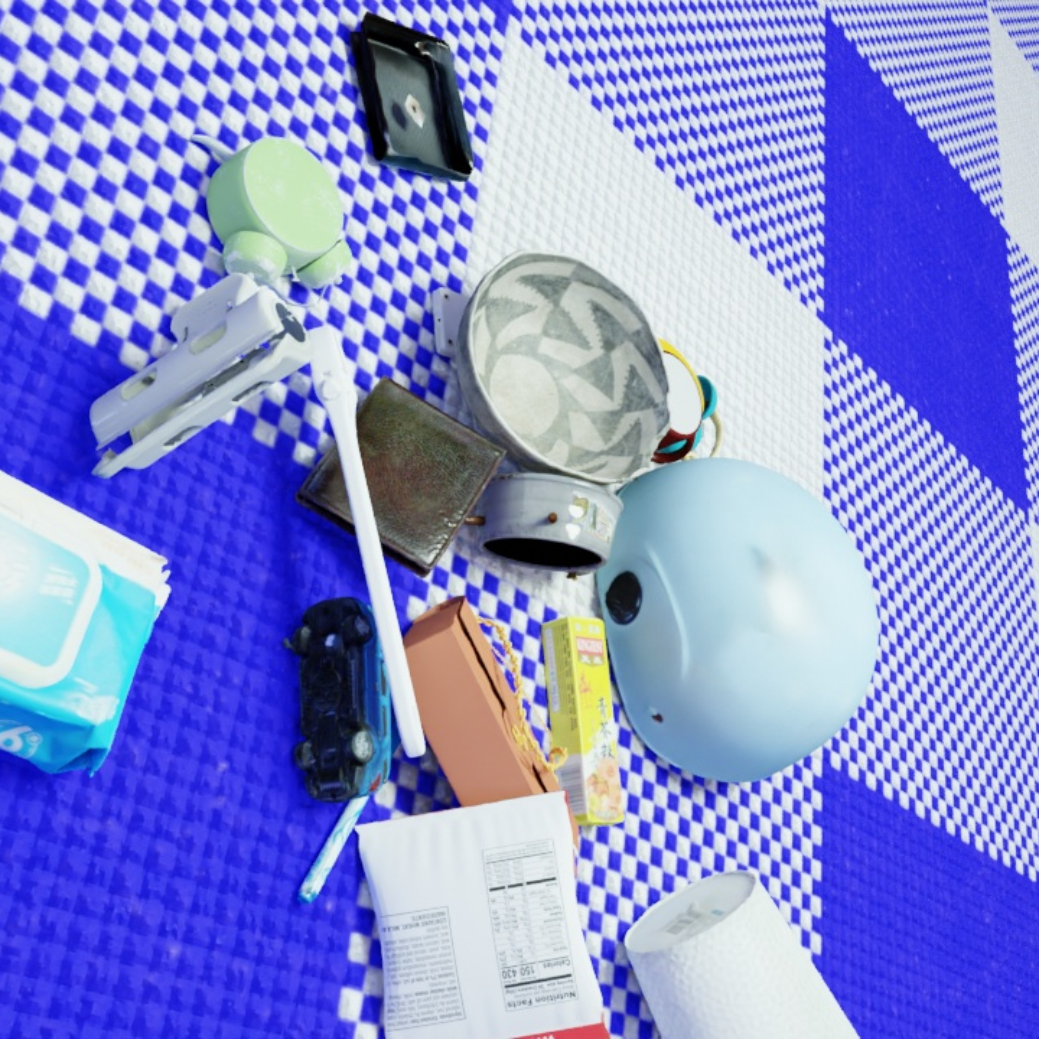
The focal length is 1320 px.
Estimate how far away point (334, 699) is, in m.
0.758
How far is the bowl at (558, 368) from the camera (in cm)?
95.9
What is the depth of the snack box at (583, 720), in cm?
94.8
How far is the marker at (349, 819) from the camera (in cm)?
79.0
